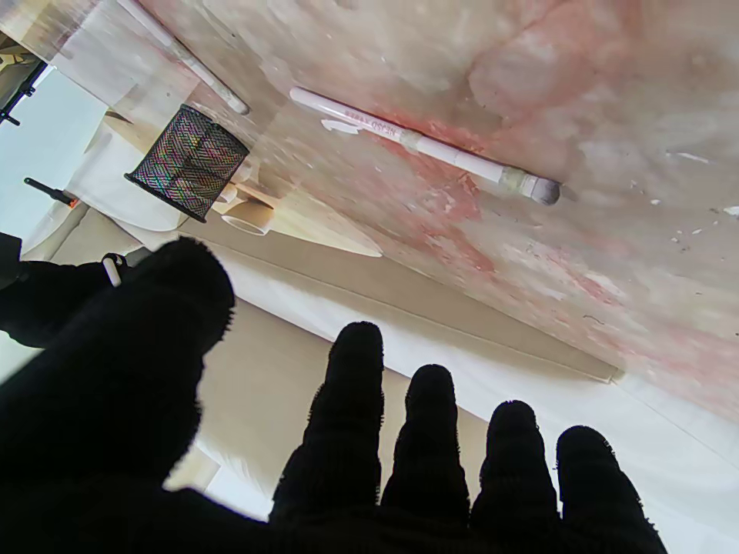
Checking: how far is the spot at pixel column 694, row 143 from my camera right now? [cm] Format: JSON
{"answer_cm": 12.0}
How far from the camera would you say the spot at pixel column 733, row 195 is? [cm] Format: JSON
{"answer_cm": 12.9}
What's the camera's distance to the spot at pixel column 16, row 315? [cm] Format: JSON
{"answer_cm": 38.7}
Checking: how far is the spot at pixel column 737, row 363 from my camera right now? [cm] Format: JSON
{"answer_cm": 25.6}
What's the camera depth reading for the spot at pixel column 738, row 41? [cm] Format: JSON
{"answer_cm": 8.8}
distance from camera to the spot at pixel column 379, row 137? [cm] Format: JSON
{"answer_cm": 24.9}
